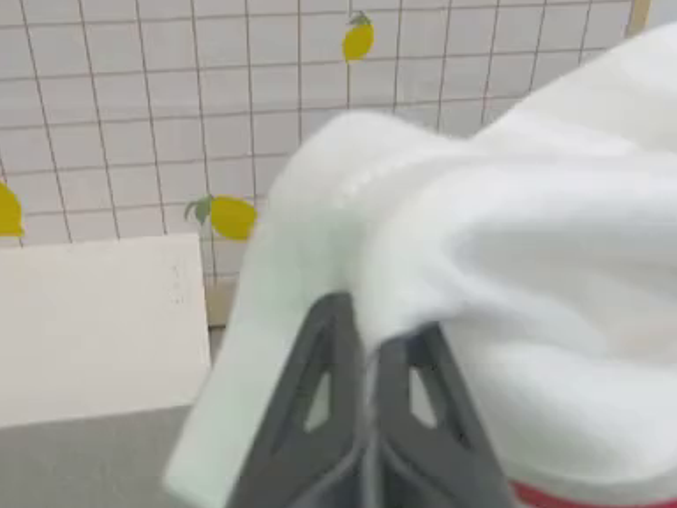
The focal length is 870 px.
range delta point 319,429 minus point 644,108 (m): -0.054
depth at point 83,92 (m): 0.819
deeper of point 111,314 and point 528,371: point 111,314
